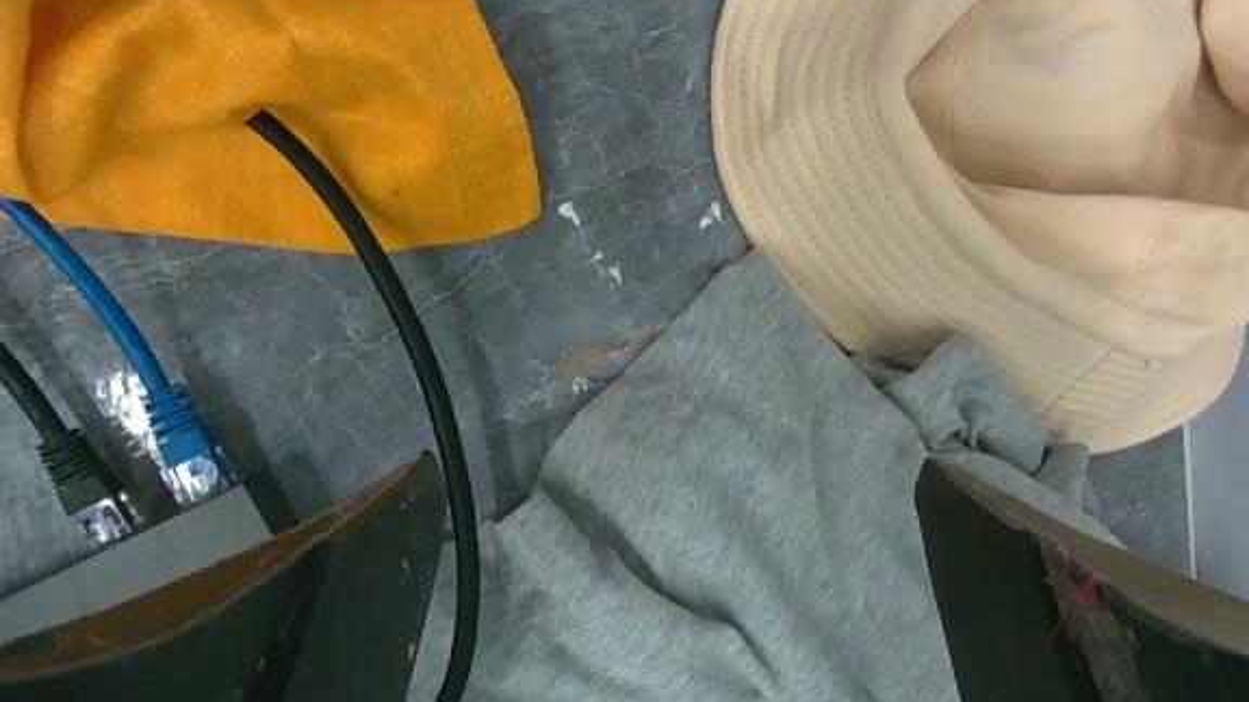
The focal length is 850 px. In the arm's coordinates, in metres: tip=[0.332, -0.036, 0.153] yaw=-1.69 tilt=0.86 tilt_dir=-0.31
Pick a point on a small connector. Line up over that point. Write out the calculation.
Small connector: at (94, 499)
Spot straight below the gripper: (600, 417)
Error right in the image ≈ -0.146 m
Error up in the image ≈ -0.019 m
Image right, in the arm's axes = (cos(yaw), sin(yaw)) = (cos(-1.69), sin(-1.69)) = (-0.119, -0.993)
Image up, in the arm's axes = (-sin(yaw), cos(yaw)) = (0.993, -0.119)
Move = error right * image right + error up * image up = -0.146 * (-0.119, -0.993) + (-0.019) * (0.993, -0.119) = (-0.001, 0.147) m
Goal = tip + move = (0.332, -0.036) + (-0.001, 0.147) = (0.331, 0.111) m
Length of the move = sqrt((-0.001)^2 + 0.147^2) = 0.147 m
Already lined up (within 0.02 m)? 0.147 >= 0.02, so no
